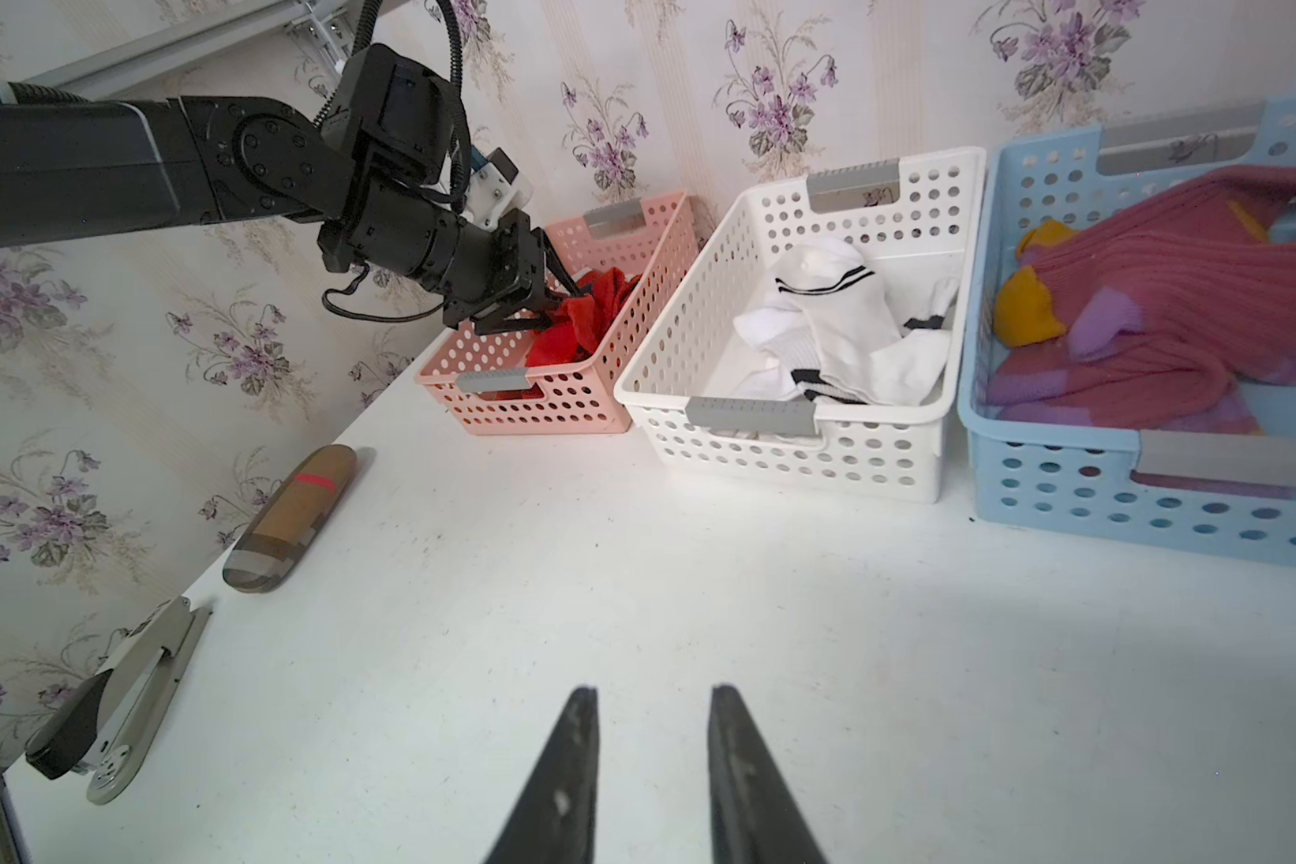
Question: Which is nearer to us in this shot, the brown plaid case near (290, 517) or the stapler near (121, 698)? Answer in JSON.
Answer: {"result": "stapler"}

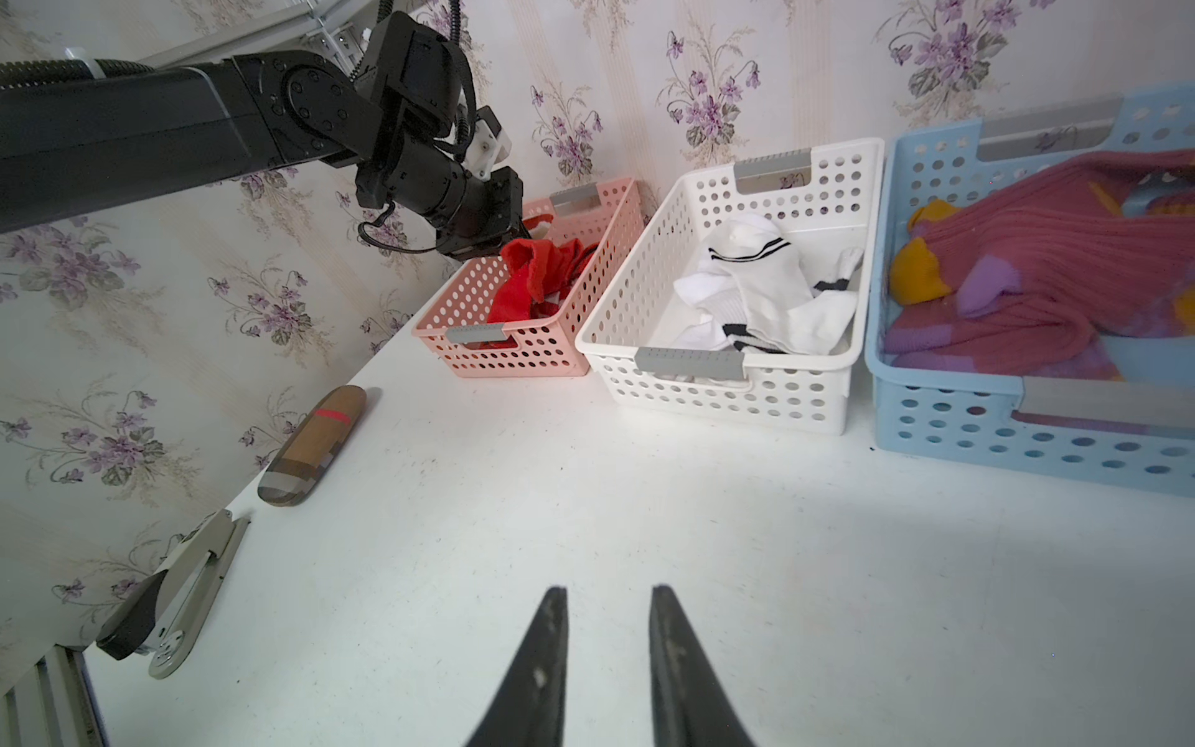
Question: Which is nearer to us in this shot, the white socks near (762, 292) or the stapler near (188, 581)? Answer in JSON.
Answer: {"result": "white socks"}

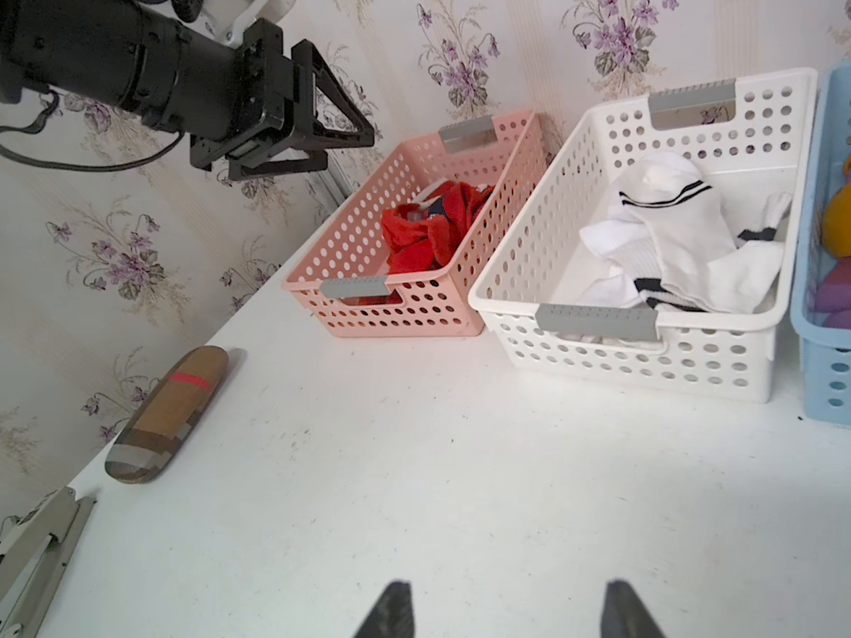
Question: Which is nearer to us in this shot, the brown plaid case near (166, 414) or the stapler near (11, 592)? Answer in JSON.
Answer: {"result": "stapler"}

